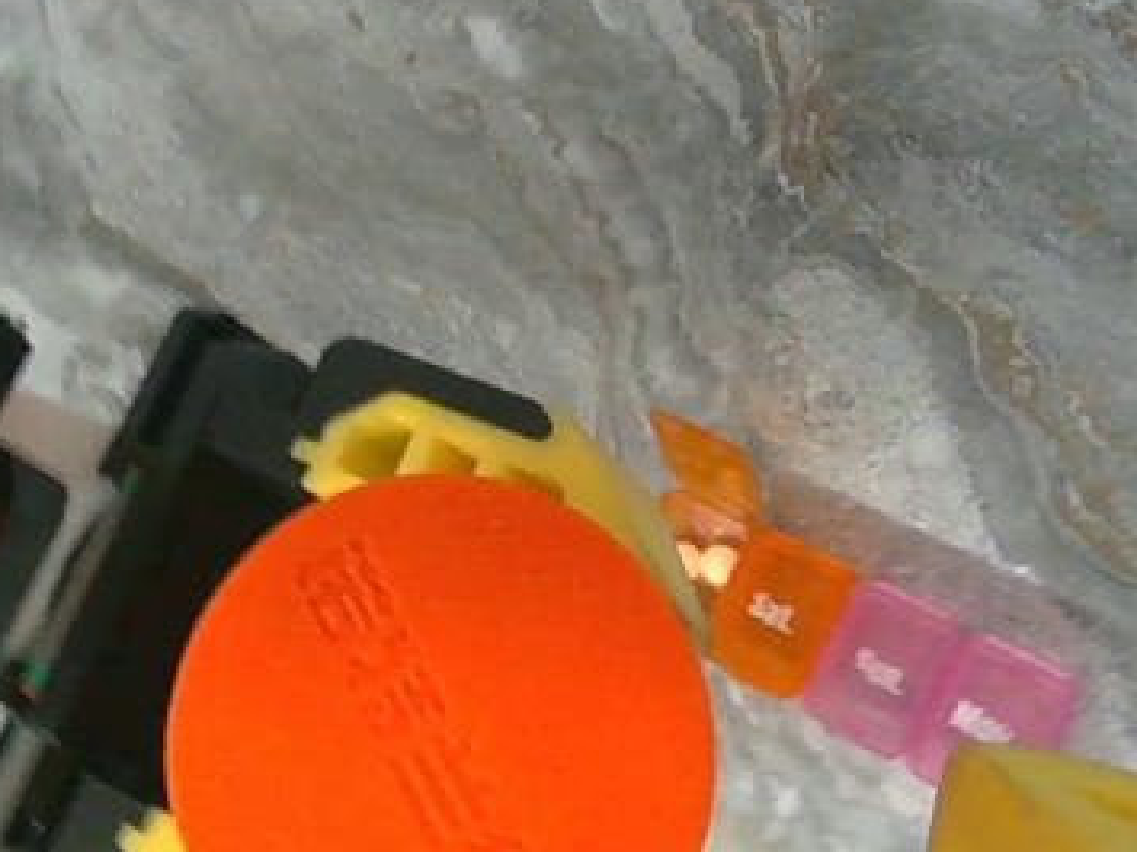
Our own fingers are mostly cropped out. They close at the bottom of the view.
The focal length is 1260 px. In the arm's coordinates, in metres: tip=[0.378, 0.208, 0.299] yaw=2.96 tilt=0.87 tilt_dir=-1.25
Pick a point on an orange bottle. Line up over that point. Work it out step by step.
Orange bottle: pixel (443, 767)
Where the gripper would land: (592, 786)
Offset right in the picture: about -0.013 m
Offset up in the picture: about 0.003 m
Picture right, in the arm's axes = (cos(yaw), sin(yaw)) = (cos(2.96), sin(2.96)) = (-0.984, 0.181)
Picture up, in the arm's axes = (-sin(yaw), cos(yaw)) = (-0.181, -0.984)
Move = offset right * picture right + offset up * picture up = -0.013 * (-0.984, 0.181) + 0.003 * (-0.181, -0.984) = (0.012, -0.005) m
Target = tip + move = (0.378, 0.208) + (0.012, -0.005) = (0.390, 0.203) m
Length of the move = sqrt(0.012^2 + (-0.005)^2) = 0.013 m
Already lined up (within 0.02 m)? 0.013 < 0.02, so yes
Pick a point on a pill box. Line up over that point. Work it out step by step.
Pill box: pixel (859, 645)
Where the gripper would land: (592, 786)
Offset right in the picture: about -0.014 m (measured in the arm's xy plane; from this camera angle, the point appears right of the landing spot)
Offset up in the picture: about 0.022 m
Picture right, in the arm's axes = (cos(yaw), sin(yaw)) = (cos(2.96), sin(2.96)) = (-0.984, 0.181)
Picture up, in the arm's axes = (-sin(yaw), cos(yaw)) = (-0.181, -0.984)
Move = offset right * picture right + offset up * picture up = -0.014 * (-0.984, 0.181) + 0.022 * (-0.181, -0.984) = (0.010, -0.024) m
Target = tip + move = (0.378, 0.208) + (0.010, -0.024) = (0.388, 0.184) m
Length of the move = sqrt(0.010^2 + (-0.024)^2) = 0.026 m
Already lined up (within 0.02 m)? 0.026 >= 0.02, so no
